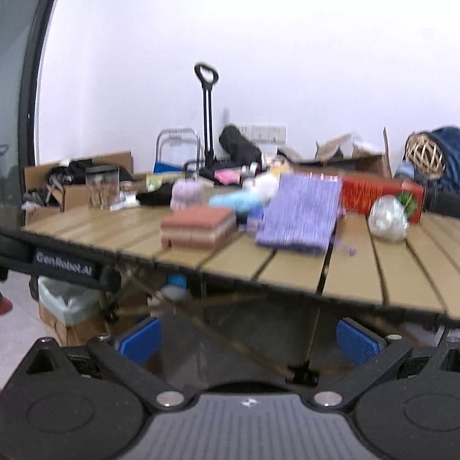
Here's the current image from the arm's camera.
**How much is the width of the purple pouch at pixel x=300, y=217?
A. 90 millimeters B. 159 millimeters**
A

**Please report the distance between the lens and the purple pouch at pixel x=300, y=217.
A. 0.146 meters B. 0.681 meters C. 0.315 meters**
C

